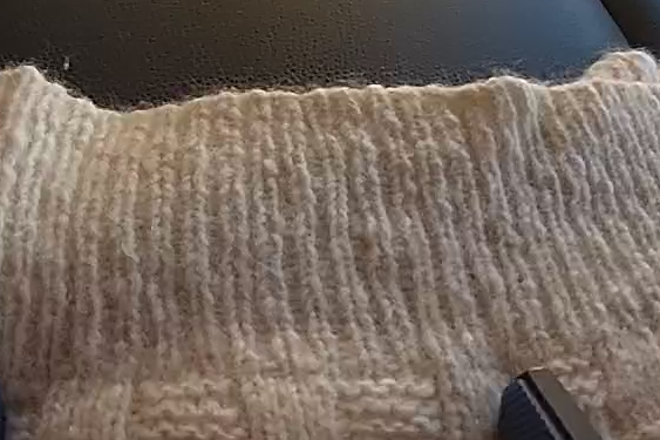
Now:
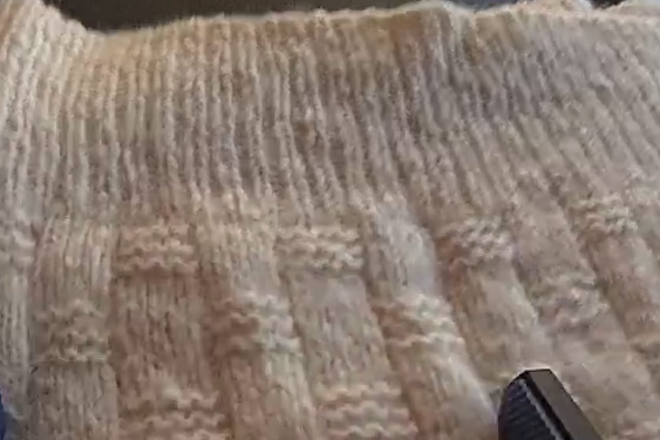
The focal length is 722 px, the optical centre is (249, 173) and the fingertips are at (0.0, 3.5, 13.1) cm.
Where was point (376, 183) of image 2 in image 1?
[450, 314]
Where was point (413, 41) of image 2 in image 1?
[486, 127]
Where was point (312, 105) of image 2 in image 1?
[374, 210]
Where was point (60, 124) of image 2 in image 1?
[67, 251]
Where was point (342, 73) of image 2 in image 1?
[408, 167]
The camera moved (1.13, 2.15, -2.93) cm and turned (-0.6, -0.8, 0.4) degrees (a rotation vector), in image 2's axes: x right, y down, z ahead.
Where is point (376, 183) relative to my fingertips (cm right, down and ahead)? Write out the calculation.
Match in image 1: (450, 314)
Lens distortion: small
Without the rotation = (450, 314) rotated by (0.6, 0.8, -0.4) degrees = (461, 305)
Parallax in y = 305 − 183 = 122 px
Pixels from centre = 305 − 173 = 132 px
Depth = (focal length × move down − pixels from centre × move ahead) / parallax = (722 × 2.15 − 132 × (-2.93)) / 122 = (1552.3 − (-386.76)) / 122 = 1939.06 / 122 = 15.9 cm
Right of the camera = (x − centre x) × depth / focal length = (376 − 249) × 15.9 / 722 = 2.8 cm
Down from the camera = (y − centre y) × depth / focal length = (183 − 173) × 15.9 / 722 = 0.2 cm
From the fingertips = (right, down, depth) − fingertips = (2.8, 0.2, 15.9) − (0.0, 3.5, 13.1) = (2.8, -3.3, 2.8) cm
Would closing now pinch that exact spot? no
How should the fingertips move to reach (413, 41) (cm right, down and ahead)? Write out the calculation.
Match in image 1: (486, 127)
Lens distortion: small
Without the rotation = (486, 127) rotated by (0.6, 0.8, -0.4) degrees = (497, 117)
Parallax in x = 497 − 413 = 84 px
Pixels from centre = 497 − 249 = 248 px
Depth = (focal length × move right − pixels from centre × move ahead) / parallax = (722 × 1.13 − 248 × (-2.93)) / 84 = (815.86 − (-726.64)) / 84 = 1542.5 / 84 = 18.4 cm
Right of the camera ≈ 4.3 cm
Down from the camera ≈ -3.4 cm
From the fingertips = (right, down, depth) − fingertips = (4.3, -3.4, 18.4) − (0.0, 3.5, 13.1) = (4.3, -6.9, 5.3) cm
Would closing now pinch that exact spot? no
